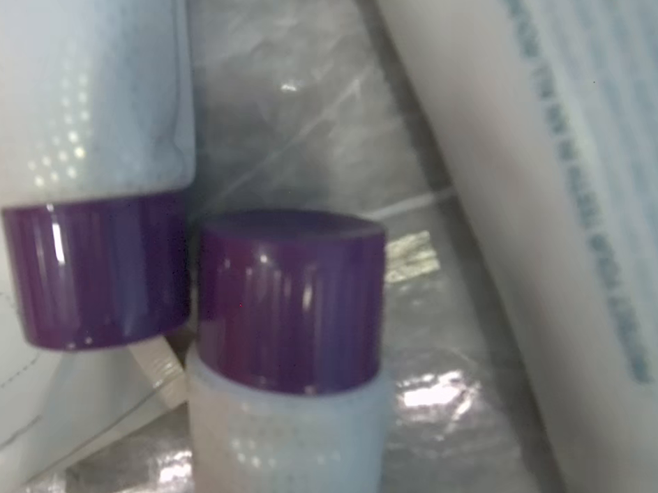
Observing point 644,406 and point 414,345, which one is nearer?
point 644,406

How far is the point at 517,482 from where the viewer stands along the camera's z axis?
102 millimetres

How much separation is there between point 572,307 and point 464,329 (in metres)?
0.025

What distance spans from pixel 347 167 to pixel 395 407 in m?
0.044

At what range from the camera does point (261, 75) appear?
8.1 centimetres

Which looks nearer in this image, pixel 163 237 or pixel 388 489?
pixel 163 237

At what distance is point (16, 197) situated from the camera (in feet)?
0.180

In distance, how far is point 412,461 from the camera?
9.8 centimetres

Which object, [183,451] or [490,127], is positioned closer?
[490,127]

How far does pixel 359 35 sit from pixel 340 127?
0.55 inches

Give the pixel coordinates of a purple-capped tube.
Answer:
[285, 436]

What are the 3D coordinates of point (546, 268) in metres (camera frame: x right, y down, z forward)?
(0.027, 0.003, 0.072)

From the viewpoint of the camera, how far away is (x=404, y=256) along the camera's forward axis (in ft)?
0.298

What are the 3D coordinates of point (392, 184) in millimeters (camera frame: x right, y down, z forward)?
(10, -10, 88)

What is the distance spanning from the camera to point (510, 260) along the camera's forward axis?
7.6 centimetres

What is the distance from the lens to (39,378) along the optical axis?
77 mm

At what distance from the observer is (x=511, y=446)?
0.100 metres
